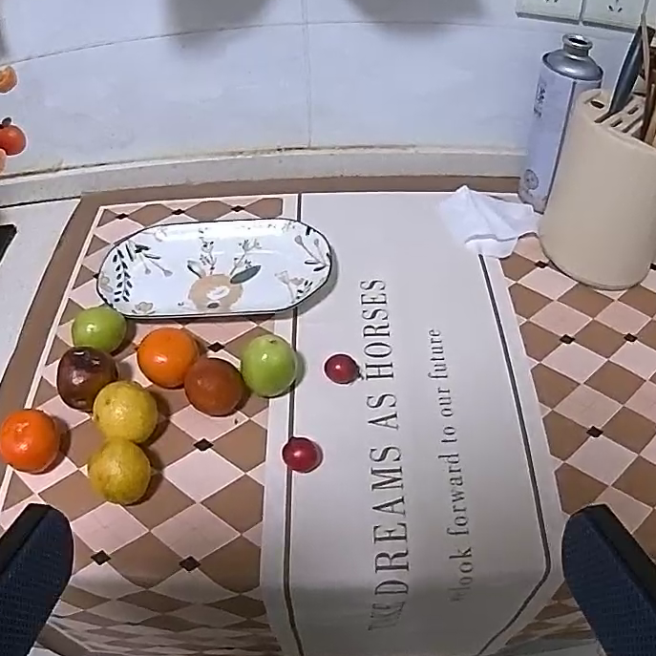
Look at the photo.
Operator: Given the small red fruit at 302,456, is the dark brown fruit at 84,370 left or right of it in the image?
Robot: left
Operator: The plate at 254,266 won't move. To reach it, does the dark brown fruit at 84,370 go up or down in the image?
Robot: up
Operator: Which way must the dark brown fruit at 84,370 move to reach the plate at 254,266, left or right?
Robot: right
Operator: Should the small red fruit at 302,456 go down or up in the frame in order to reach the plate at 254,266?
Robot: up
